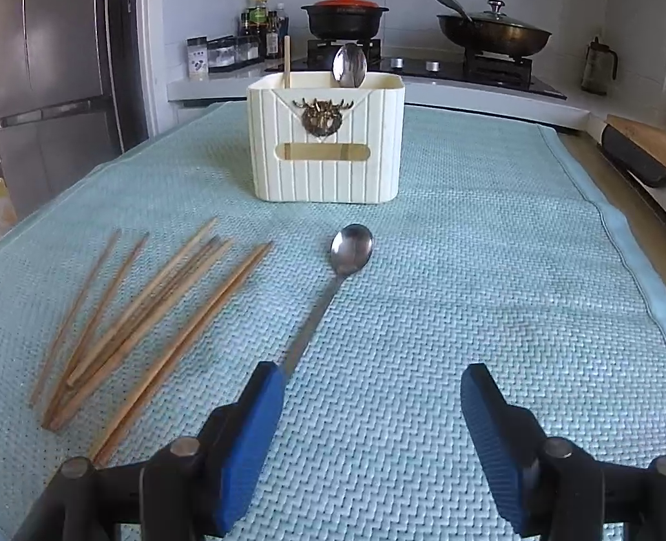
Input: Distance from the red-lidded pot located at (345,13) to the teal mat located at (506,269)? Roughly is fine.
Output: 91 cm or so.
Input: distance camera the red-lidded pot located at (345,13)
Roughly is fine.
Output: I'd estimate 90 cm.
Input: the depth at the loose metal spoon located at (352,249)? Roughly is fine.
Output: I'd say 32 cm.
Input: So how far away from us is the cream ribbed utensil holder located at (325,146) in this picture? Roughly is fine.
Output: About 38 cm from the camera.
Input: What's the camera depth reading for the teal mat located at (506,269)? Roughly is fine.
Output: Its depth is about 32 cm.
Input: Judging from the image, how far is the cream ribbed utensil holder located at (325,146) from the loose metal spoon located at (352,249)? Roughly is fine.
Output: Looks like 13 cm.
